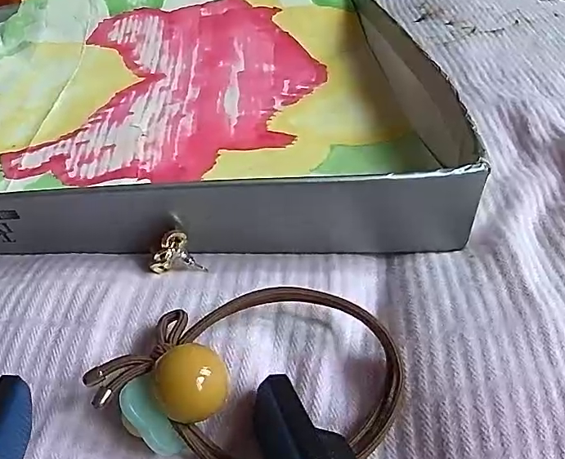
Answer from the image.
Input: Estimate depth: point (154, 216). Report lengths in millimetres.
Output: 148 millimetres
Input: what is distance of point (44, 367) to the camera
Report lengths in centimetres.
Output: 11.9 centimetres
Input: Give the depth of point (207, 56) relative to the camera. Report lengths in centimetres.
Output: 29.1 centimetres
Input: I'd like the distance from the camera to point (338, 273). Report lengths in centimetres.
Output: 15.5 centimetres
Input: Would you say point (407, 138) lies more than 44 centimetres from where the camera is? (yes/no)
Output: no
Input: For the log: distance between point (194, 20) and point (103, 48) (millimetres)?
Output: 64 millimetres
